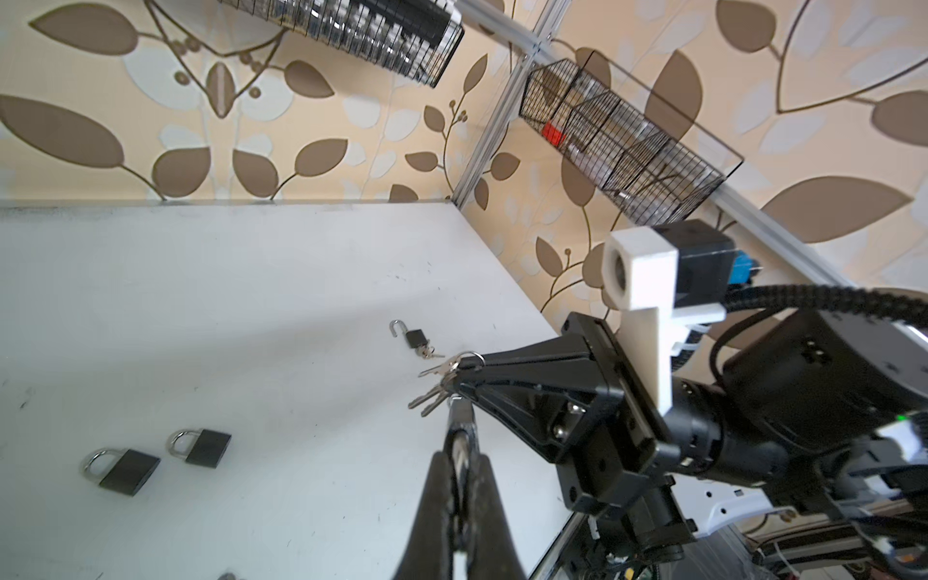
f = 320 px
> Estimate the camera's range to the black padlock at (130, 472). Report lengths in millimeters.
306
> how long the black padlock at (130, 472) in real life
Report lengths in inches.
2.3
